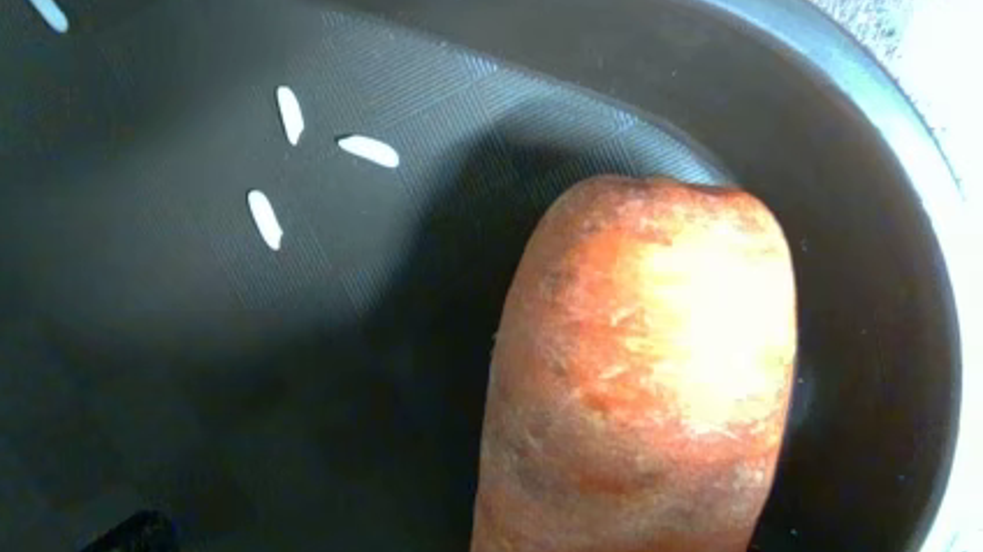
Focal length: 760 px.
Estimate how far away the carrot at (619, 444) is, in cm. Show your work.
Physical size ≈ 2.8 cm
Opposite edges: (486, 428), (773, 464)
Size in pixels = √((773 - 486)² + (464 - 428)²) = 289 px
Distance = focal length · physical size / size in pixels = 760 · 2.8 / 289 = 7.4 cm
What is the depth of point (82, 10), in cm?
8.7
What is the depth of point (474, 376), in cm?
9.4
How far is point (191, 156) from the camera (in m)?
0.090
